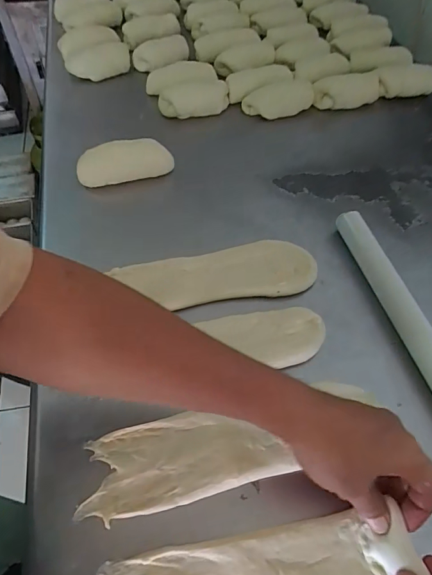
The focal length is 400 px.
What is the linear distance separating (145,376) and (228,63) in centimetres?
68.7

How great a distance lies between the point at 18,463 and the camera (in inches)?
50.65

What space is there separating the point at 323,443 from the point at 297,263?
0.241m

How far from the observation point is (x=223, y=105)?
2.219ft

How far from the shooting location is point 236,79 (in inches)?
26.68

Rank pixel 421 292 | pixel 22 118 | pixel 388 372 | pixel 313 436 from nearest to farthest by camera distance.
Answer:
pixel 313 436 → pixel 388 372 → pixel 421 292 → pixel 22 118

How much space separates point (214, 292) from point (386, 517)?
10.51 inches

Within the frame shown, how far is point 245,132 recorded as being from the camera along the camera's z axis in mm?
679

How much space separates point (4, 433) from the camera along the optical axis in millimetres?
1296

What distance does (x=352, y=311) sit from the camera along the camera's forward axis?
467 millimetres

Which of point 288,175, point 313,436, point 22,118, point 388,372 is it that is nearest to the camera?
point 313,436

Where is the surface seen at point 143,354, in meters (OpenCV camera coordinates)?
(-0.047, 0.043, 0.257)

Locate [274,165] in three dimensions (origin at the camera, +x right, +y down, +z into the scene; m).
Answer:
(0.090, -0.190, 0.624)

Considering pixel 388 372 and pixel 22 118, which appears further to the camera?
pixel 22 118

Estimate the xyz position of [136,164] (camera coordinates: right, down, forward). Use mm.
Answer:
(-109, -169, 549)

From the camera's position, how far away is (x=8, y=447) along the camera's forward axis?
4.232 feet

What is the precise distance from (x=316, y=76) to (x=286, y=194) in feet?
0.887

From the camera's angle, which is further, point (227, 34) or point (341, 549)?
point (227, 34)

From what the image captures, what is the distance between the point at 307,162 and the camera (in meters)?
0.609

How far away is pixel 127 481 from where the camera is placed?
35.1 centimetres

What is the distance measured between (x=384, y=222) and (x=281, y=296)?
7.62 inches

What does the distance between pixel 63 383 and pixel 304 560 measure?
23.4 centimetres

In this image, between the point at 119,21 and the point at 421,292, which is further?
the point at 119,21
